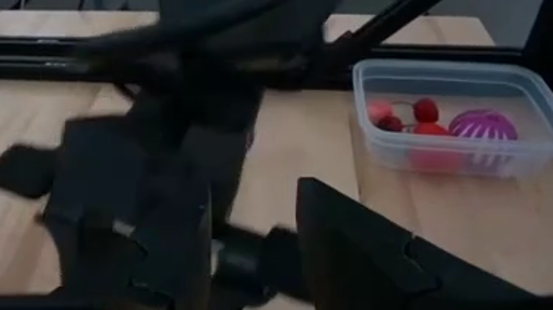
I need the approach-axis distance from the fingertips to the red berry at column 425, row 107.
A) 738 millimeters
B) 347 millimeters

B) 347 millimeters

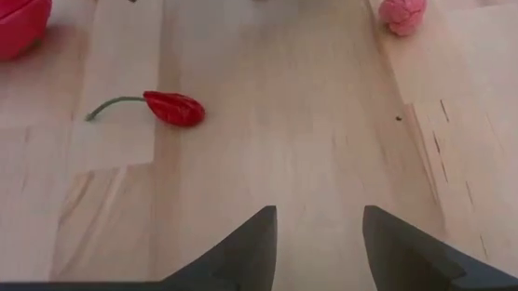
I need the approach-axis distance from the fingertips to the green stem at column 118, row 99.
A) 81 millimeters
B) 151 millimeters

A) 81 millimeters

